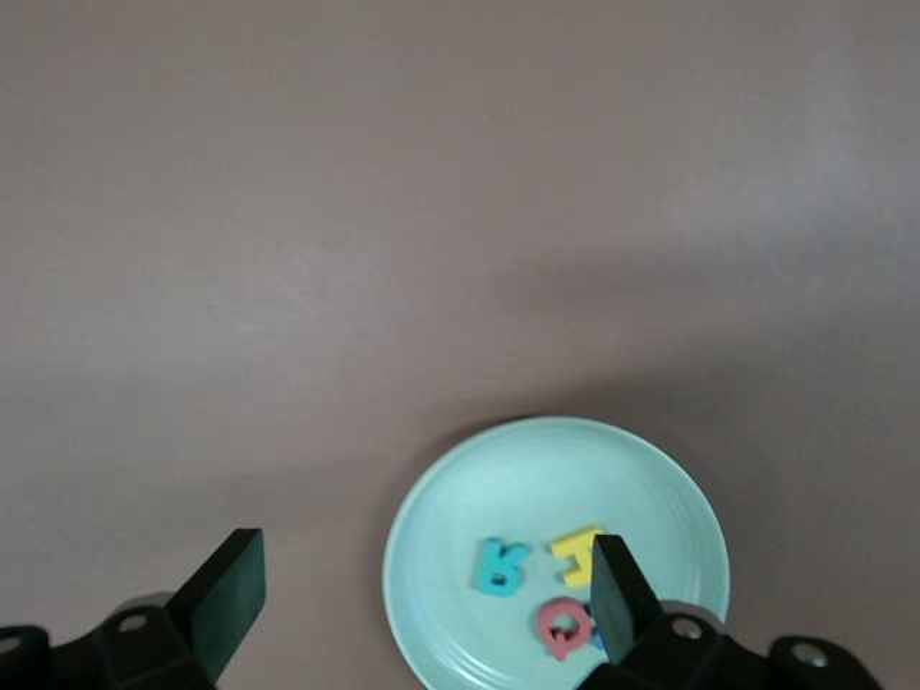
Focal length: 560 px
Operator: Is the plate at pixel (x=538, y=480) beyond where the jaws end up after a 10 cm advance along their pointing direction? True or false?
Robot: True
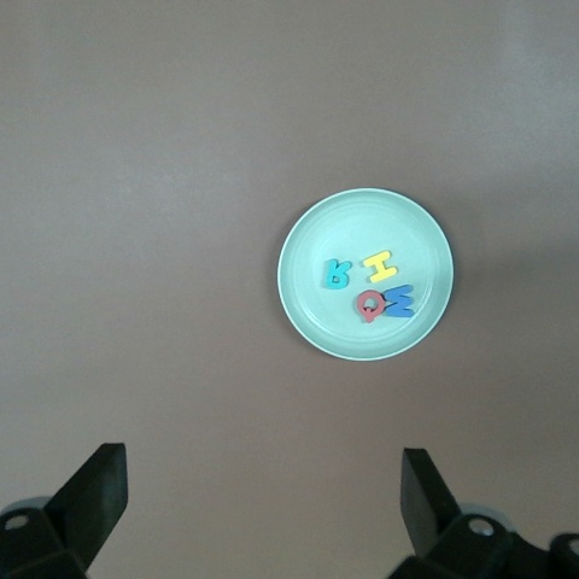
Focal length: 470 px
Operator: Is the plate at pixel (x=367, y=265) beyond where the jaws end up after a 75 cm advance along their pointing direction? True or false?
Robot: False
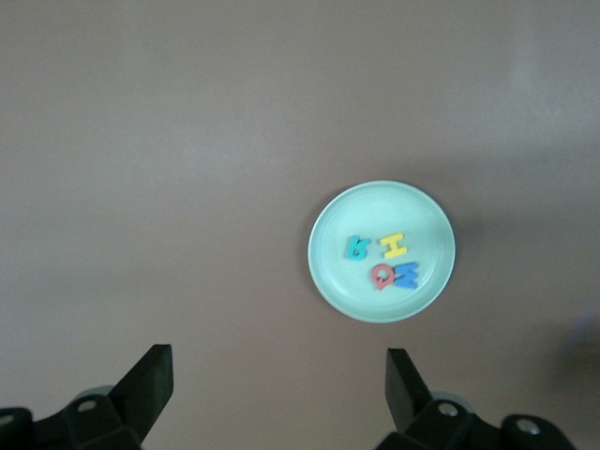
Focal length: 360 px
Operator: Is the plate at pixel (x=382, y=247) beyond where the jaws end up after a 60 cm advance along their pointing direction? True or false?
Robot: False
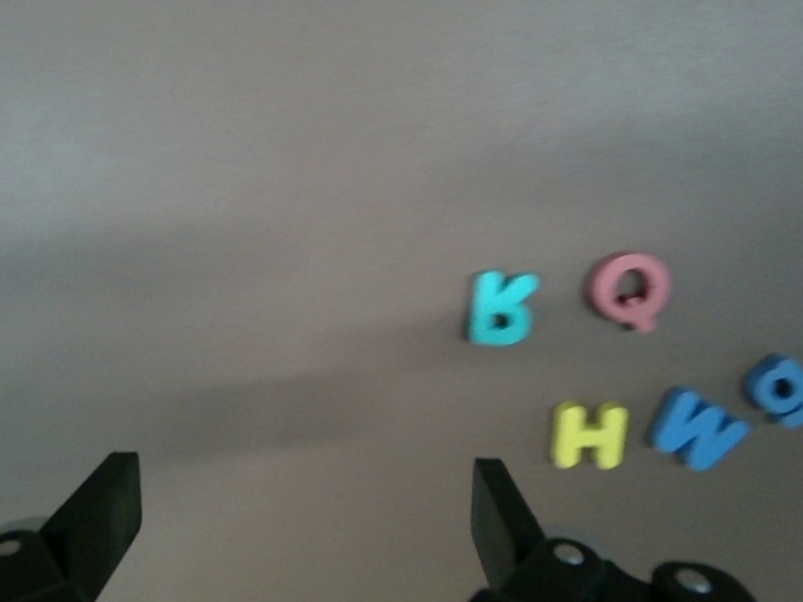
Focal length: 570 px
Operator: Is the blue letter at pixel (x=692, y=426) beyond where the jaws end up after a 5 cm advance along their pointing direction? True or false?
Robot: True
